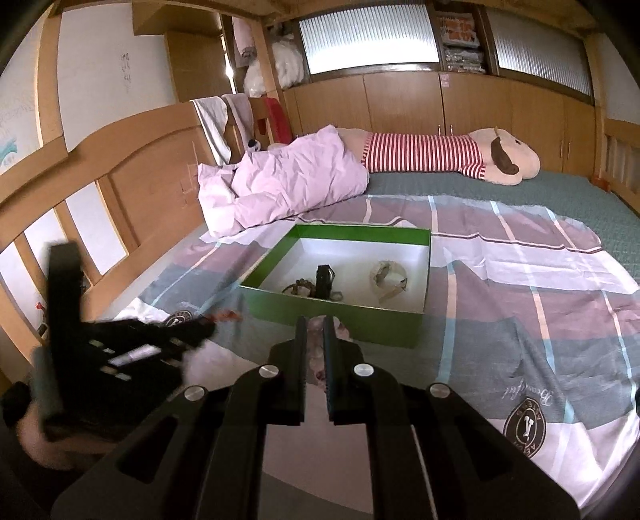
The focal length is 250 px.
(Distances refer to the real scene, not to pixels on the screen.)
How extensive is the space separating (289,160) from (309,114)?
623mm

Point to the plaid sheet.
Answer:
[540,288]

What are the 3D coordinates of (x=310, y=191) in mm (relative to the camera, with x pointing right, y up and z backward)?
(-17, 203, -704)

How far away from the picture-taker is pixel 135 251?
54.5cm

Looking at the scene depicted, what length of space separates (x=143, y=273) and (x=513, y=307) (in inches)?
33.40

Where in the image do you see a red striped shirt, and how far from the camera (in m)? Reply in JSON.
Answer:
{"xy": [440, 154], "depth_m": 0.851}

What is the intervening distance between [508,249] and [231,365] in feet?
1.875

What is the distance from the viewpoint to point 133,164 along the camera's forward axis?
0.501 meters

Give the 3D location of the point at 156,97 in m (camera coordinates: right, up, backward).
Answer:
(-1.371, 1.392, -1.420)

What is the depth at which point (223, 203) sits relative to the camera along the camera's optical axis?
690 millimetres

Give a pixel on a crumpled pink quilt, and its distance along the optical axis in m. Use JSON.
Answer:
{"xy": [288, 180], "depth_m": 0.701}

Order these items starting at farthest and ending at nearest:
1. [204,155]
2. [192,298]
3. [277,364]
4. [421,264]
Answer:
[204,155] > [192,298] > [421,264] > [277,364]

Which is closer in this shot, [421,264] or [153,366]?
[153,366]

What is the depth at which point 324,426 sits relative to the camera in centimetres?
23.3

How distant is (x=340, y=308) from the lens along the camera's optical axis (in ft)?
0.989

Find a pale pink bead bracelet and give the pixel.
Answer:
(318, 356)

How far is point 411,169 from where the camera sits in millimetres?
916

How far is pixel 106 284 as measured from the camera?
0.461 metres

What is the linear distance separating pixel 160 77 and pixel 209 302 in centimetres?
227.5

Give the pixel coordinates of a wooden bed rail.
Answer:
(100, 168)

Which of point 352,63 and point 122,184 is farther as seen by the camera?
point 352,63

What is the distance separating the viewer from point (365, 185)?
755 millimetres
